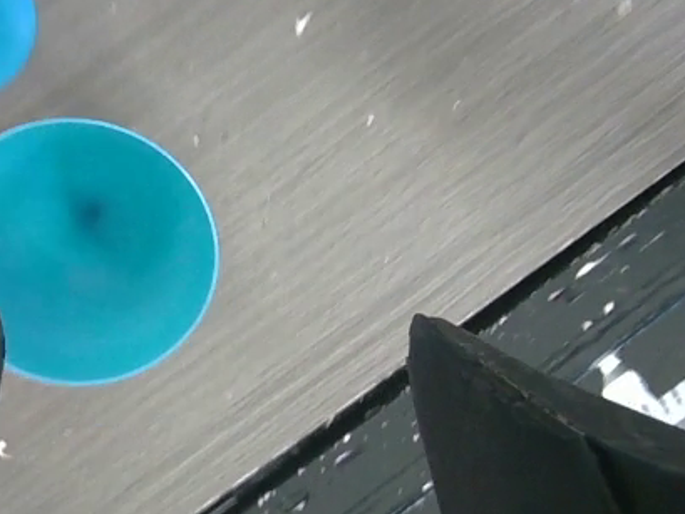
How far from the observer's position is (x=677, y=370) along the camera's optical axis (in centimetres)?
47.8

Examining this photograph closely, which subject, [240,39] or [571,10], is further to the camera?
[571,10]

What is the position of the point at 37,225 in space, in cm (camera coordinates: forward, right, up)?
(28.2, -12.5, 1.3)

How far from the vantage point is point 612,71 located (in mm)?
435

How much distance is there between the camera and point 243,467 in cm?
41.0

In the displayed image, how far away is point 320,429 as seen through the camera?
0.42 m

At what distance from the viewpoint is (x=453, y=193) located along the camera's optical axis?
0.42m

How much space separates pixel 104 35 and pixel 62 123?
0.17 meters

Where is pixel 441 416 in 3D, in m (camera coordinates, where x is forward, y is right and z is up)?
(0.135, 0.017, -0.028)

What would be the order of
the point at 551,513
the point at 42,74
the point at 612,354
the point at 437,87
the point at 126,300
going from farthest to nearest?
the point at 612,354, the point at 437,87, the point at 42,74, the point at 126,300, the point at 551,513

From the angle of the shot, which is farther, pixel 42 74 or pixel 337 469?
pixel 337 469

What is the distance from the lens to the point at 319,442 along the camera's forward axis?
0.43 metres

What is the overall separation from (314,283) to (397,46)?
13.6cm

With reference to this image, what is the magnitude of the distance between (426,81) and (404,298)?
12.1 centimetres

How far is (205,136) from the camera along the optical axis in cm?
37.2

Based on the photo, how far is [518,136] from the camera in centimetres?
42.5

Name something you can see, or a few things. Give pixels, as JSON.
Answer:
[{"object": "blue glass", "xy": [77, 245]}]

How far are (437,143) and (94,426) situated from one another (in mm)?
244
